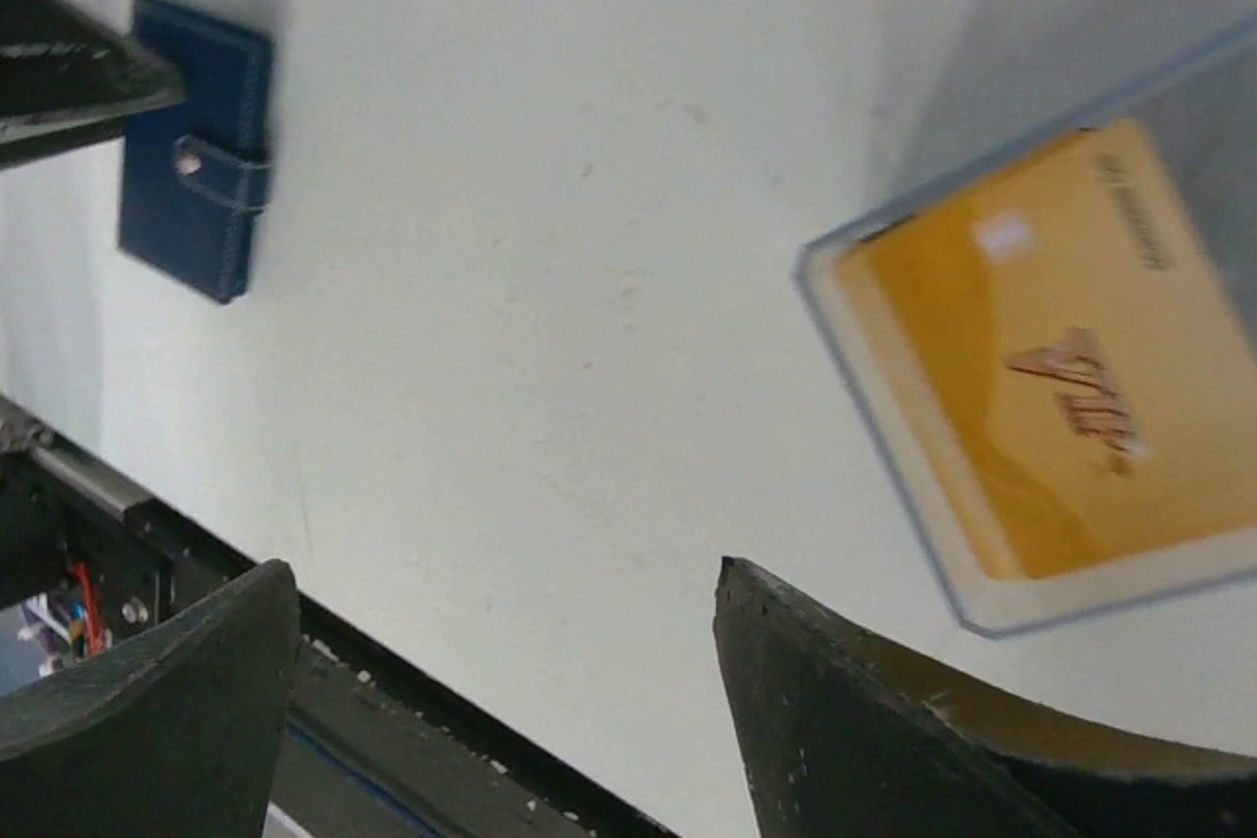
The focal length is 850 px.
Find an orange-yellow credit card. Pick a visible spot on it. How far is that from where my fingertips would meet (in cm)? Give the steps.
Where the fingertips would meet: at (505, 573), depth ~ 14.9 cm
Orange-yellow credit card: at (1094, 414), depth ~ 17.6 cm
Forward = object depth - fingertip depth = 17.6 - 14.9 = 2.7 cm
Right of the fingertips ~ 12.4 cm
Down from the fingertips ~ -3.0 cm
Distance = sqrt(forward**2 + right**2 + down**2) = sqrt(2.7**2 + 12.4**2 + (-3.0)**2) = 13.0 cm
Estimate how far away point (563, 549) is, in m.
0.312
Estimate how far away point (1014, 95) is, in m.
0.201
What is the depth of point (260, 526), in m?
0.403
